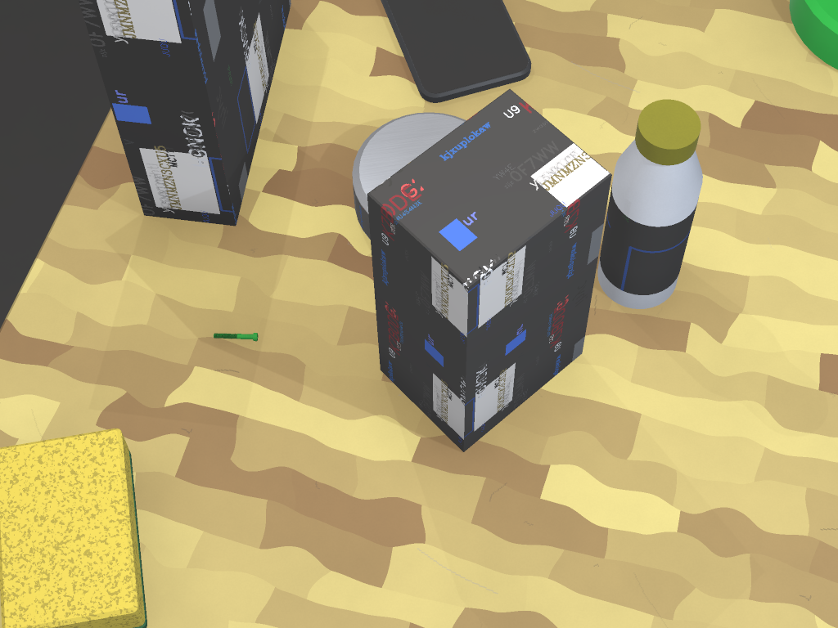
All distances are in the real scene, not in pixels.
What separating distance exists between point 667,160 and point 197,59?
0.233 metres

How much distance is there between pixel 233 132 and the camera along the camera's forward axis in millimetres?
827

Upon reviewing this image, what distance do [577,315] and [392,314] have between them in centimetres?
9.7

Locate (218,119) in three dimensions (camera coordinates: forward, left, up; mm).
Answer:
(789, 104, 101)

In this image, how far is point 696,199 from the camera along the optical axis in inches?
29.91

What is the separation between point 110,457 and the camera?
0.759 meters

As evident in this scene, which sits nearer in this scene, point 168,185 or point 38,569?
point 38,569

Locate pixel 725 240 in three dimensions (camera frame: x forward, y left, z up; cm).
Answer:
(85.4, -17.3, 4.1)

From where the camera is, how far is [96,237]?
2.824ft

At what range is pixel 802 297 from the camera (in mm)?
835

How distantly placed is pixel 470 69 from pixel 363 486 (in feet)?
0.900

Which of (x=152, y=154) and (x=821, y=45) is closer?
(x=152, y=154)

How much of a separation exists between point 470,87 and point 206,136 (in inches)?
7.30

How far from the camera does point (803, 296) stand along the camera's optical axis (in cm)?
83.5

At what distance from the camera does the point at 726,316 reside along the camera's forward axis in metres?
0.829

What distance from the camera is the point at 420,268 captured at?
676 millimetres

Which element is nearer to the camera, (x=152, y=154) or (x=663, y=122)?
(x=663, y=122)
